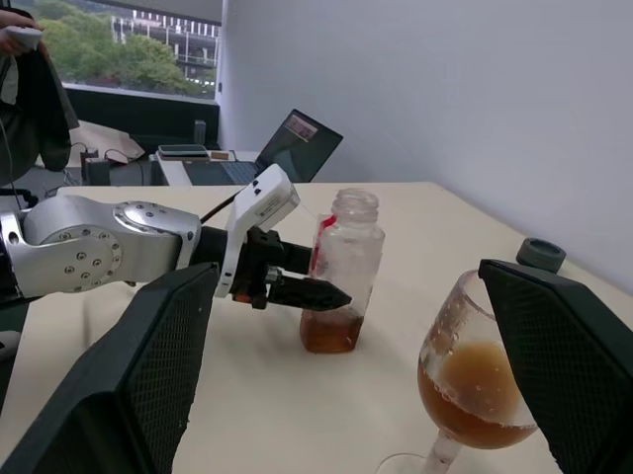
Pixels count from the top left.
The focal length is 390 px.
- true distance pixel (x=369, y=270) to pixel (x=91, y=326): 24.6 cm.
- the cluttered desk located at (x=188, y=162) depth (from camera): 96.0 cm.
